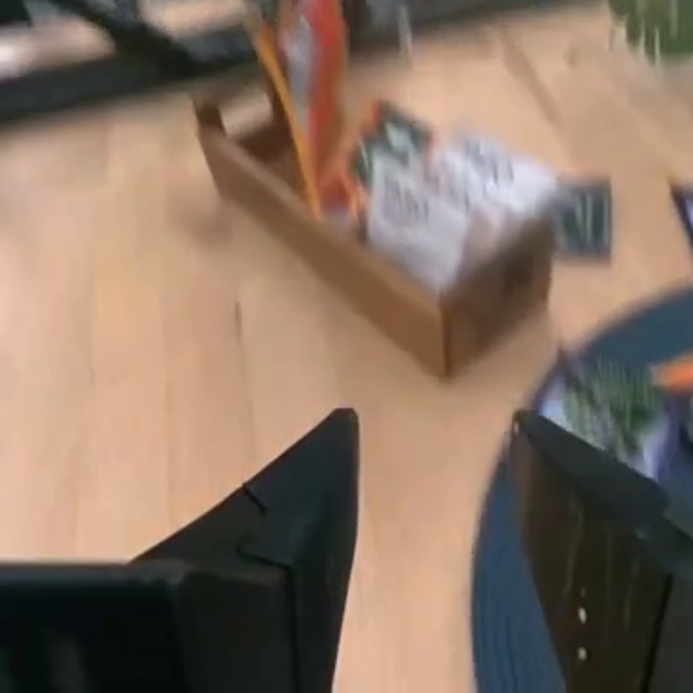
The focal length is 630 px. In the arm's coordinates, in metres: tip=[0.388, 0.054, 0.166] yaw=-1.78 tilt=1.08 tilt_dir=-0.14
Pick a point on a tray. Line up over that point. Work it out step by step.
Tray: pixel (428, 203)
Going straight down, the gripper lands at: (472, 686)
Offset right in the picture ≈ 0.000 m
Offset up in the picture ≈ 0.193 m
Picture right, in the arm's axes = (cos(yaw), sin(yaw)) = (cos(-1.78), sin(-1.78)) = (-0.208, -0.978)
Picture up, in the arm's axes = (-sin(yaw), cos(yaw)) = (0.978, -0.208)
Move = offset right * picture right + offset up * picture up = 0.000 * (-0.208, -0.978) + 0.193 * (0.978, -0.208) = (0.189, -0.040) m
New position = tip + move = (0.388, 0.054) + (0.189, -0.040) = (0.577, 0.014) m
Distance to move = sqrt(0.189^2 + (-0.040)^2) = 0.193 m
Lined up before moving (within 0.02 m)? 0.193 >= 0.02, so no
